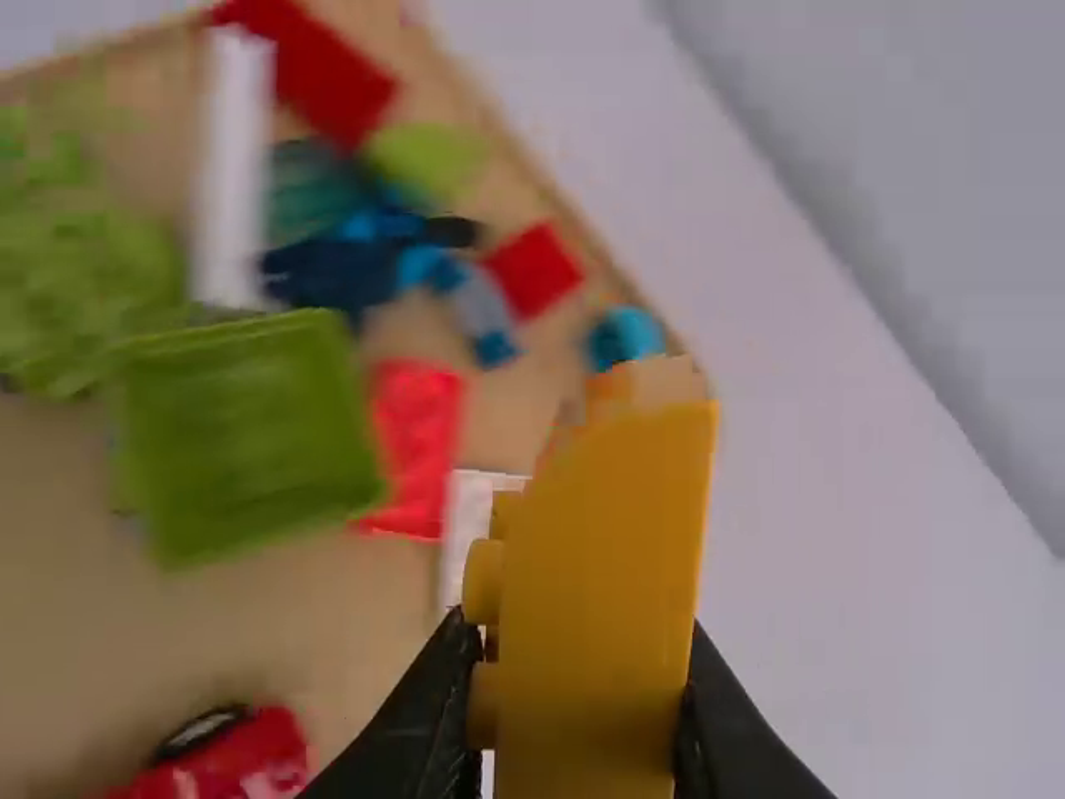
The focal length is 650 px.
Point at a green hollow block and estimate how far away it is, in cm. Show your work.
Position in the image: (245, 445)
Edges: (209, 327), (261, 542)
Size in the image = √((261 - 209)² + (542 - 327)²) = 221 px
Physical size ≈ 6.3 cm
Distance = focal length · physical size / size in the image = 650 · 6.3 / 221 = 18.5 cm
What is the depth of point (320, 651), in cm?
21.7
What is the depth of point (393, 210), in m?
0.240
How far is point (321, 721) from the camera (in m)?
0.212
